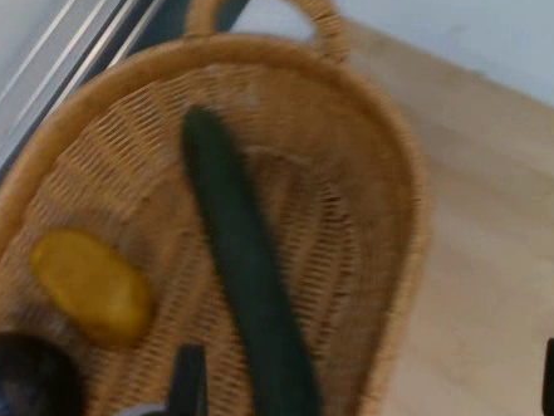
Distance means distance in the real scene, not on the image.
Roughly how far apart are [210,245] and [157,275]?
0.06m

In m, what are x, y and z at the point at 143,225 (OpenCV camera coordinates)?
(-0.093, 0.012, 0.525)

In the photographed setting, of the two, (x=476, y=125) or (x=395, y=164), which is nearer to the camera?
(x=395, y=164)

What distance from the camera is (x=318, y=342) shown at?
1.506 ft

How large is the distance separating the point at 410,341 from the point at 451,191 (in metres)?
0.10

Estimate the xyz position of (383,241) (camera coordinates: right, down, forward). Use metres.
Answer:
(0.065, 0.021, 0.467)

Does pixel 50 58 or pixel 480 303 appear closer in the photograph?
pixel 480 303

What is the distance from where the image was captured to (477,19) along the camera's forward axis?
0.55 m

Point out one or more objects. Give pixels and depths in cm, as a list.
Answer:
- dark onion (9, 397): 40.9 cm
- yellow potato (91, 285): 44.7 cm

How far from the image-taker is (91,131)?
51.6 centimetres

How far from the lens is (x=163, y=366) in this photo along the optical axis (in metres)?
0.47

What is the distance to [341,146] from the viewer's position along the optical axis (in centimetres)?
50.8

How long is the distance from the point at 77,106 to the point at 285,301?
0.661ft

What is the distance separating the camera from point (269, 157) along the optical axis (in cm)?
52.7

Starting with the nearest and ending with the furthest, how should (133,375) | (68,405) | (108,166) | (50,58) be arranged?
(68,405)
(133,375)
(108,166)
(50,58)

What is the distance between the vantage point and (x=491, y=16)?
55.1 centimetres

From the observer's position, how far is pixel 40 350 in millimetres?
437

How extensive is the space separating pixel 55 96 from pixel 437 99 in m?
0.30
